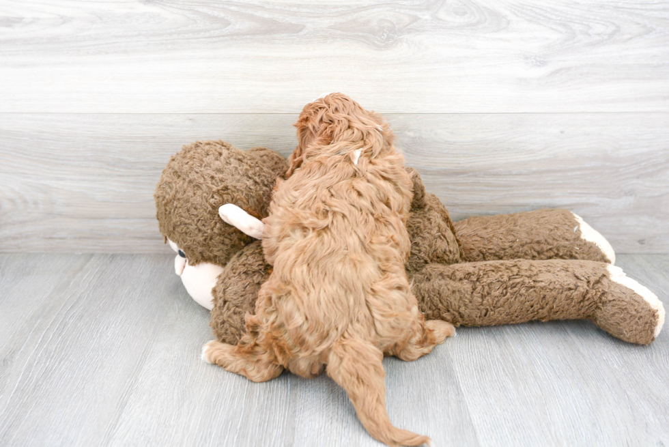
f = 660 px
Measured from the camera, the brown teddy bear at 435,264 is 830 mm away.
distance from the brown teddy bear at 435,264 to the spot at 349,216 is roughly 180 mm
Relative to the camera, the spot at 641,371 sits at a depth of 753 mm.
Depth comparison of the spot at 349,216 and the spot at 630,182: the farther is the spot at 630,182.
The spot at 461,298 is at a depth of 797 mm.
